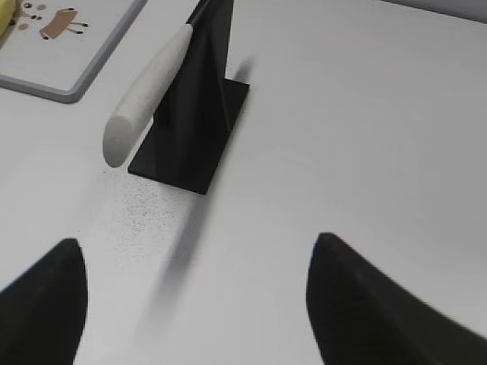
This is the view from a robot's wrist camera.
The knife at (150, 94): lateral and vertical shift needed to align the TCP, in millimetres? A rough figure will do. Say it as you would aloud.
left: twenty-eight millimetres, then up: five millimetres
Determine the axial distance between the fingertips and the knife at (150, 94). Report lengths in millimetres. A rough figure will do. Say it as you would aloud.
one hundred seventy-six millimetres
